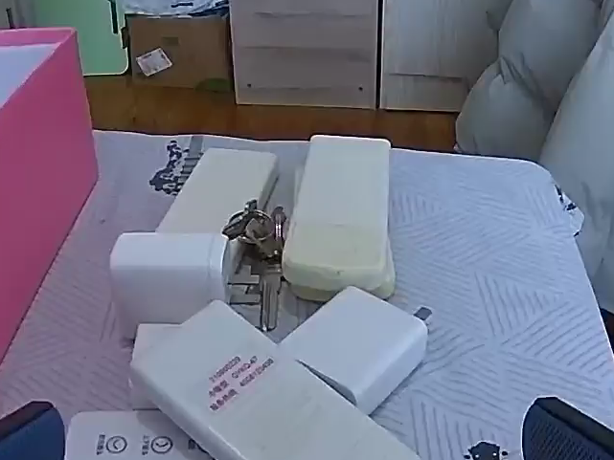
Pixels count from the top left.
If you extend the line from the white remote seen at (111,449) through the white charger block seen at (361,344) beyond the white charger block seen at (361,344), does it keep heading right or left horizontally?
Right

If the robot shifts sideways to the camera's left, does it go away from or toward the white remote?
Toward

